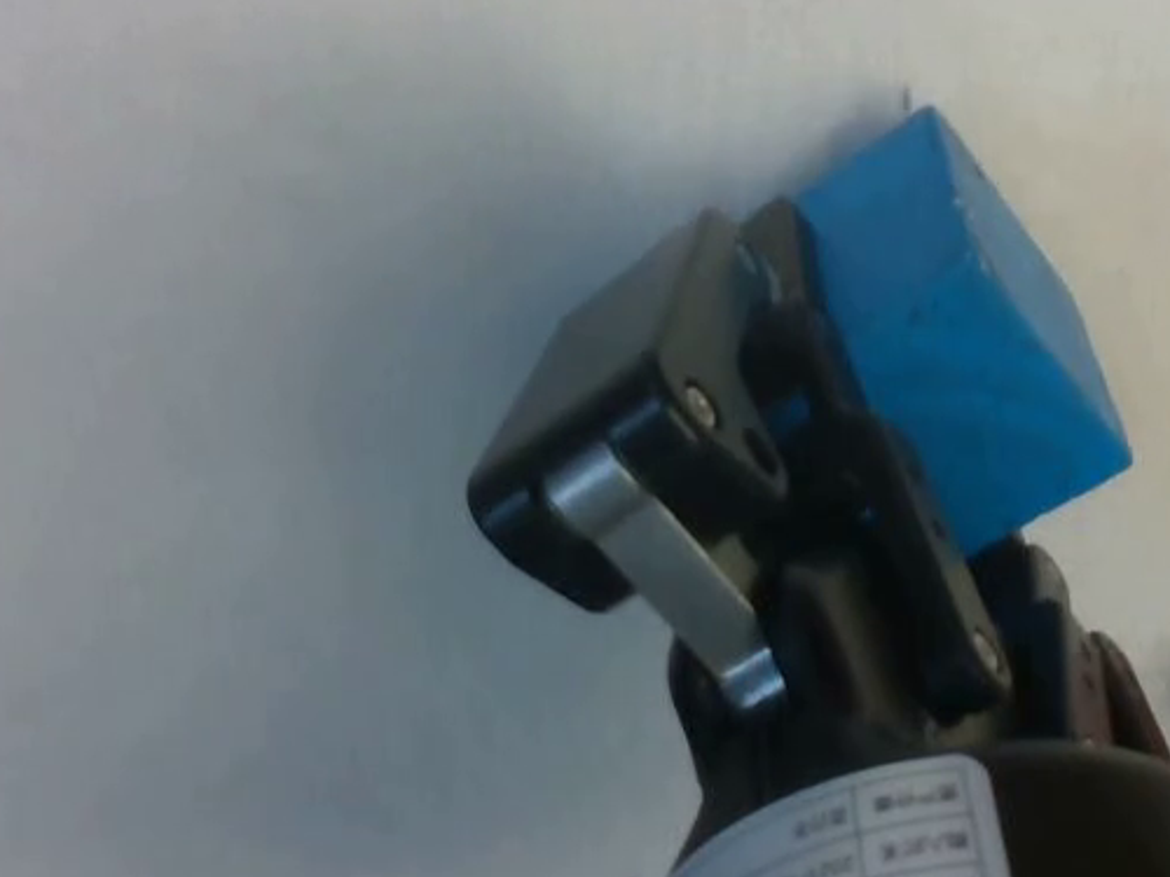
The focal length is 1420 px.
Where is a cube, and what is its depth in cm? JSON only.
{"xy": [962, 354], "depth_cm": 22.4}
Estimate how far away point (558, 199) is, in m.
0.27
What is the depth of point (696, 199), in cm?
27.3
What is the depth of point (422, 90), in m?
0.26
